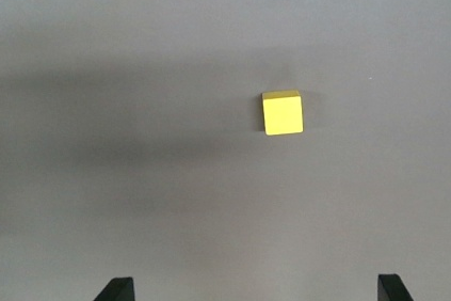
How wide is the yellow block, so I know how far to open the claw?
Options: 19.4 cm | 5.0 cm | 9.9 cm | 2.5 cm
5.0 cm
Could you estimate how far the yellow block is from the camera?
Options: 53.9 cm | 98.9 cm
53.9 cm
